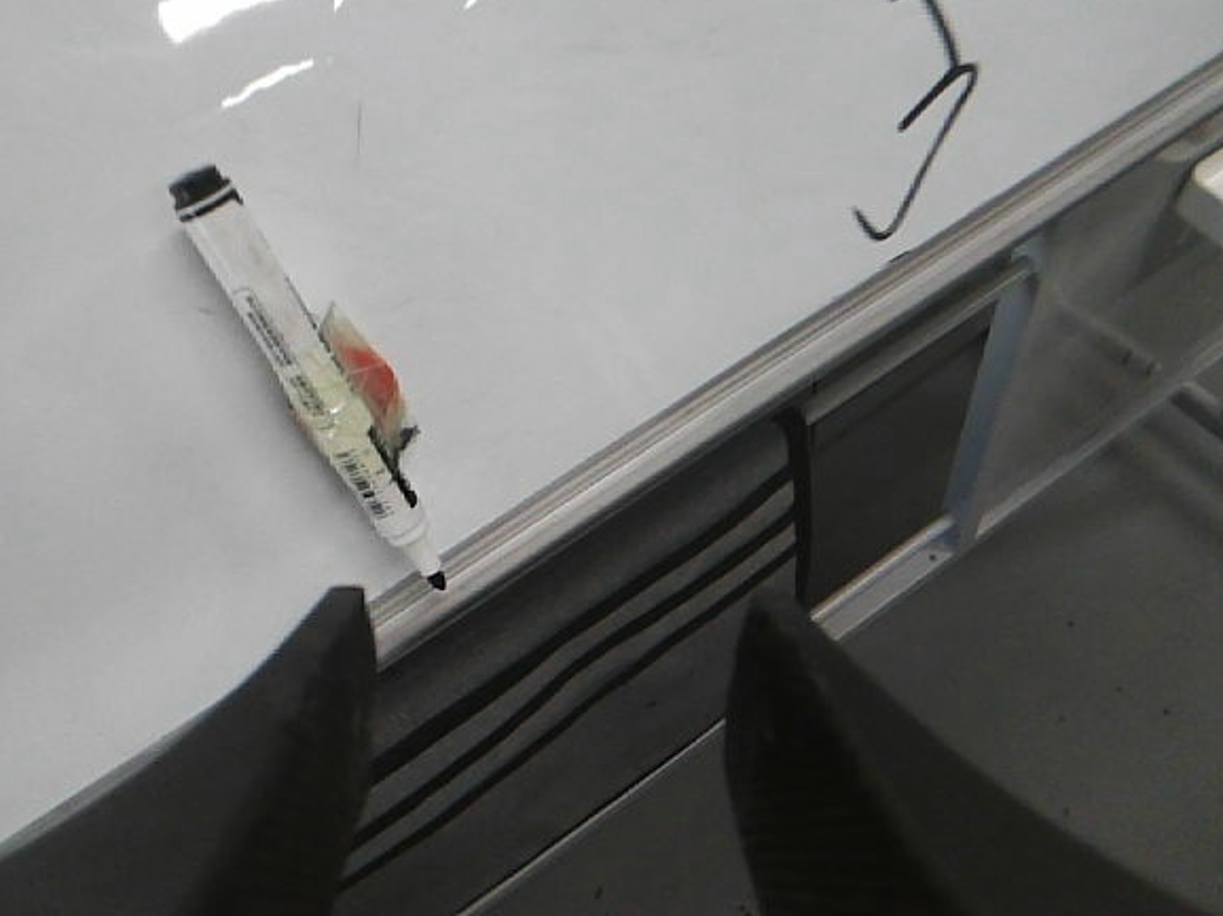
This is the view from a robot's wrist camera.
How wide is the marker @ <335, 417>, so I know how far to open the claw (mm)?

around 16 mm

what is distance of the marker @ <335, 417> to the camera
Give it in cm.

around 27.8 cm

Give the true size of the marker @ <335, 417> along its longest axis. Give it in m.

around 0.137 m

